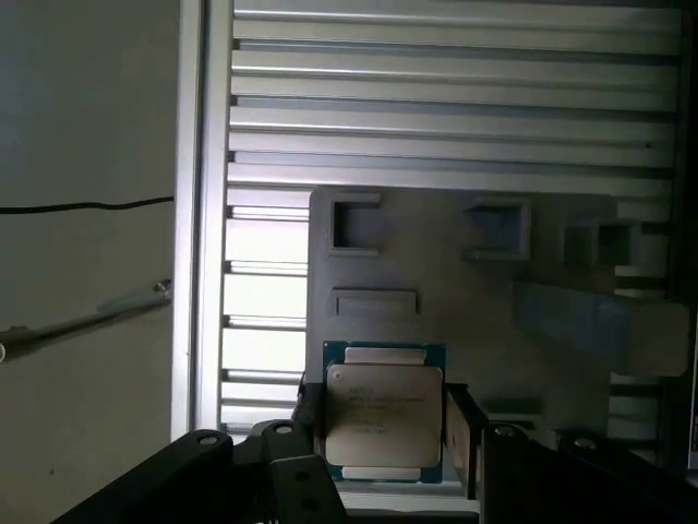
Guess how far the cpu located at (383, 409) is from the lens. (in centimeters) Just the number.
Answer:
15.6
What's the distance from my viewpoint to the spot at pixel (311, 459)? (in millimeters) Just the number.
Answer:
98
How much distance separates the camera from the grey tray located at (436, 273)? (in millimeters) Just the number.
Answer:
303
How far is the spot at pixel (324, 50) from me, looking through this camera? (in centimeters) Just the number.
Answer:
30.5
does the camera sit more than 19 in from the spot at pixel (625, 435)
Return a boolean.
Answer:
false
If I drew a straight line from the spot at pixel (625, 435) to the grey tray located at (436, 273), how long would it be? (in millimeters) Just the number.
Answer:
184
